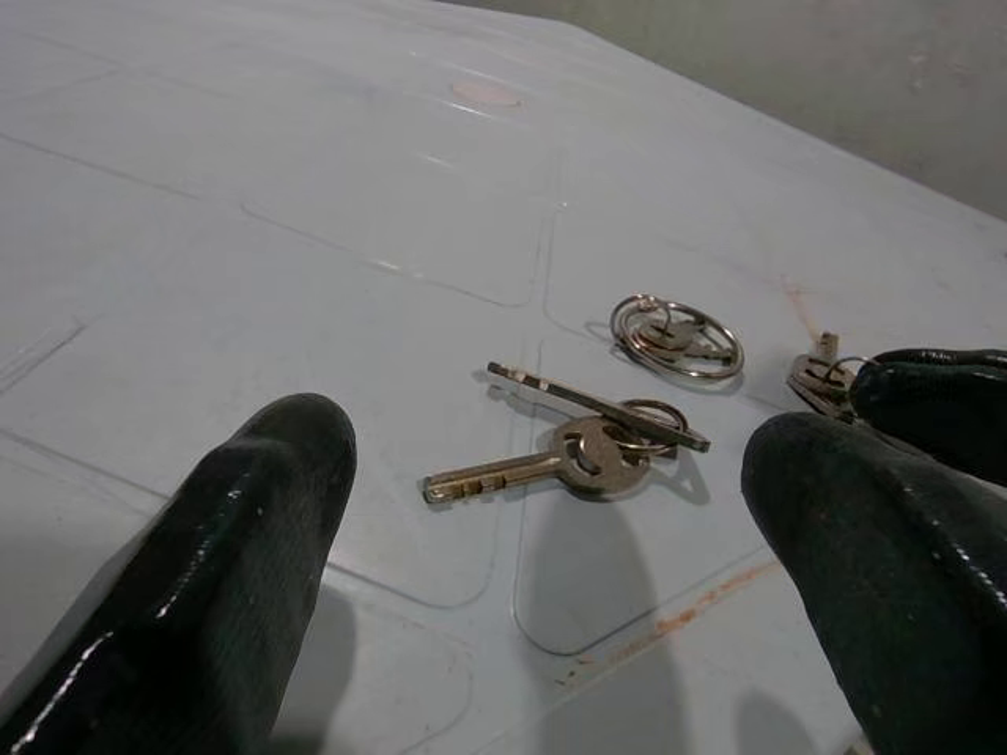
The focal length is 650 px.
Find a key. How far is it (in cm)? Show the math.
Location: (641, 423)
Edges: (489, 371), (708, 447)
Apparent size = √((708 - 489)² + (447 - 371)²) = 232 px
Actual size ≈ 6.0 cm
Depth = focal length · actual size / apparent size = 650 · 6.0 / 232 = 16.8 cm
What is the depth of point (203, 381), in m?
0.150
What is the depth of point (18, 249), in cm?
17.5
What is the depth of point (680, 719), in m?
0.112
